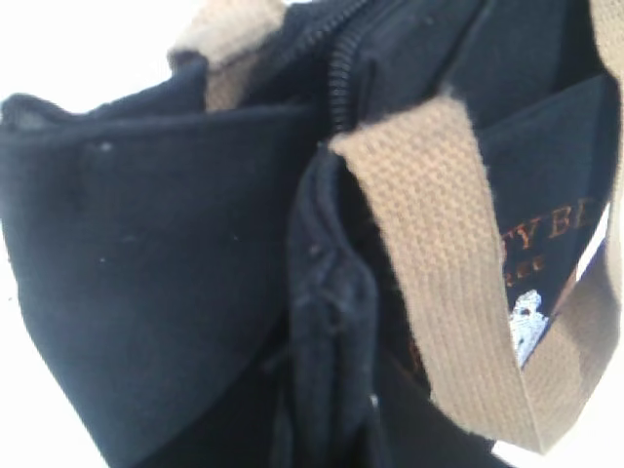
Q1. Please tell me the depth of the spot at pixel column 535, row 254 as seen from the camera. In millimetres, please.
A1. From where the picture was taken, the spot at pixel column 535, row 254 is about 185 mm away.

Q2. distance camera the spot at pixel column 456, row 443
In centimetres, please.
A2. From the lens, the spot at pixel column 456, row 443 is about 6.8 cm away.

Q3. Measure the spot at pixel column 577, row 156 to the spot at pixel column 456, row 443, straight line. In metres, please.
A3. The straight-line distance between the spot at pixel column 577, row 156 and the spot at pixel column 456, row 443 is 0.142 m.

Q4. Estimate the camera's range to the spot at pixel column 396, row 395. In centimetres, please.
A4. The distance from the camera to the spot at pixel column 396, row 395 is 8.1 cm.

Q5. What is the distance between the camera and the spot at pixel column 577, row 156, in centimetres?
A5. Along the camera's viewing axis, the spot at pixel column 577, row 156 is 17.5 cm out.

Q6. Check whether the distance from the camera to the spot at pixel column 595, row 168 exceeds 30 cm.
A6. no

